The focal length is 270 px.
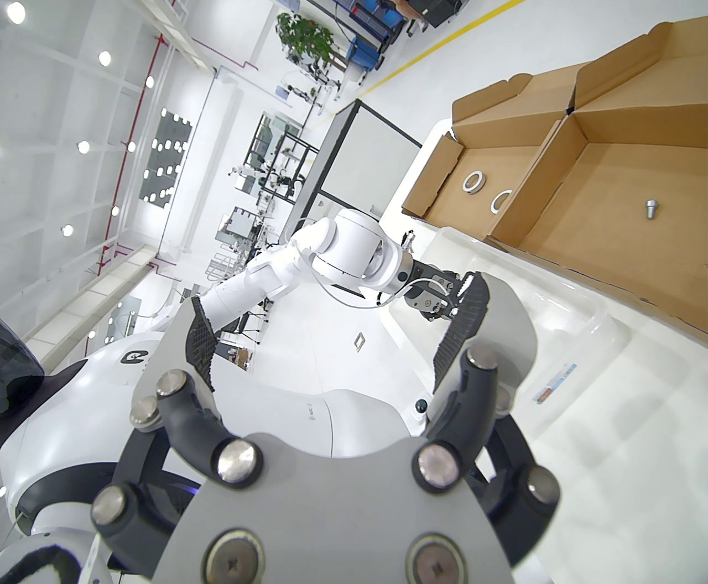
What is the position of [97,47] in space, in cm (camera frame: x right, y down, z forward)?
(-355.1, -356.3, 354.0)

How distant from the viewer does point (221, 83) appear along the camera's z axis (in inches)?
188.04

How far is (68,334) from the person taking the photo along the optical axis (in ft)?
13.999

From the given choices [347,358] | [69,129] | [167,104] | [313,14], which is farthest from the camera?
[167,104]

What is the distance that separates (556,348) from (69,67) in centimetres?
585.2

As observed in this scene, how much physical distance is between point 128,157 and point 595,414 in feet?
23.254

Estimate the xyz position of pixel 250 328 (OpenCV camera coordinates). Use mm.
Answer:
(-1871, 924, 5658)

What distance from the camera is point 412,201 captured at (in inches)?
27.19

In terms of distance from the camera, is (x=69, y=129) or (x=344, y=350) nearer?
(x=344, y=350)

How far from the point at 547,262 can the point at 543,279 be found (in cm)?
5.0

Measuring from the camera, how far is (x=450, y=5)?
2.558 metres

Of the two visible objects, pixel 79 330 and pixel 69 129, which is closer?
pixel 69 129

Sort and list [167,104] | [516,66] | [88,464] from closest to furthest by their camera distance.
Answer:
[88,464] → [516,66] → [167,104]

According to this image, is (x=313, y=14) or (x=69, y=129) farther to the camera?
(x=69, y=129)

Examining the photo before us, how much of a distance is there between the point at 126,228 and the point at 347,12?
5811mm

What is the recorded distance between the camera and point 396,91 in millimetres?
3310

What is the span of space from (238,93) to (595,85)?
604.4cm

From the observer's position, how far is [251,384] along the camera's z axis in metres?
0.485

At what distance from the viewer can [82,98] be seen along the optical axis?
3699 mm

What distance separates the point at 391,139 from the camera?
1022 millimetres

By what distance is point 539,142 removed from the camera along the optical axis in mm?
454

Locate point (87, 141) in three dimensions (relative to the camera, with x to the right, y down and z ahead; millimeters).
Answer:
(-4109, -2391, 4134)

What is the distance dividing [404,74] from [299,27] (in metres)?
1.425
